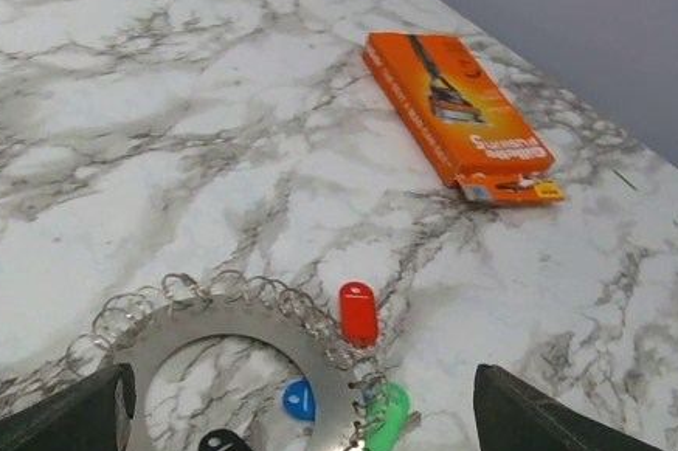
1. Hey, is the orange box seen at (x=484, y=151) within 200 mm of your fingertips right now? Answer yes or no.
No
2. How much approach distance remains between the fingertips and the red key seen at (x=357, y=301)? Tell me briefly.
Looks like 154 mm.
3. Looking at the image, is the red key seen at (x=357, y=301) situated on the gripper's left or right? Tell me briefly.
The red key seen at (x=357, y=301)? right.
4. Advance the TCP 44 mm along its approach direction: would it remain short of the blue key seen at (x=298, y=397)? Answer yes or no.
Yes
